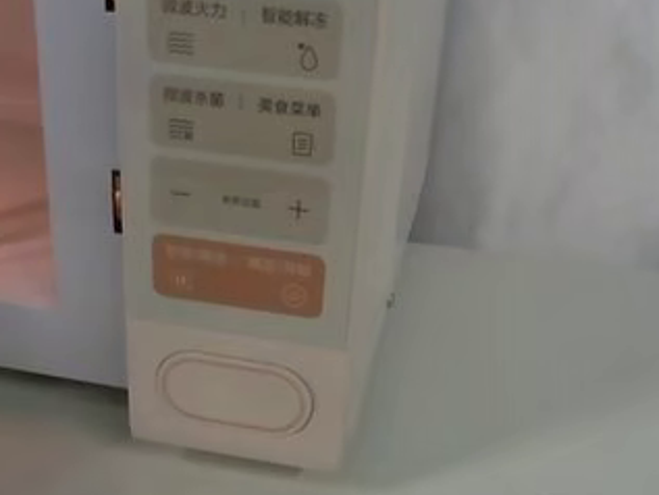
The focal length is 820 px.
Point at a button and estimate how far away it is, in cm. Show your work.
Location: (223, 389)
Endpoints: (159, 379), (312, 405)
Size in the image = sqrt((312 - 159)^2 + (405 - 379)^2) = 155 px
True size ≈ 5.6 cm
Depth = focal length * true size / size in the image = 820 * 5.6 / 155 = 29.6 cm
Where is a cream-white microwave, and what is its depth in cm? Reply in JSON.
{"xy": [57, 50], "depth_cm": 25.2}
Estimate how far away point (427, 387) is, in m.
0.38
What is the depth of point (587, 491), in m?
0.32
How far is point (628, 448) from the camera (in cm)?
35.1
